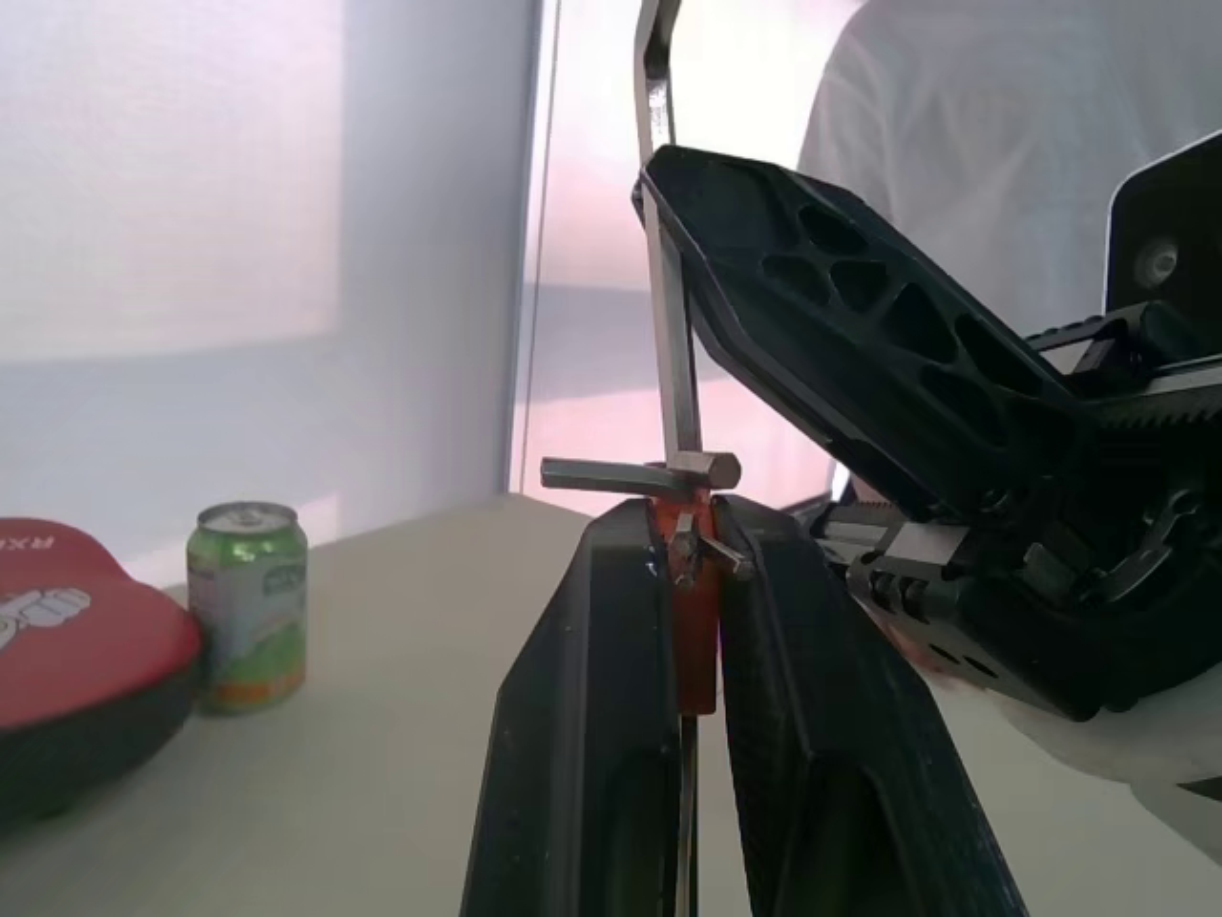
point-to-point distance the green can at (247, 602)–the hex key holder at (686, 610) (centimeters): 42
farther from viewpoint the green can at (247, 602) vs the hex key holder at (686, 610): green can
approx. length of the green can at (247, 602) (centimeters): 13
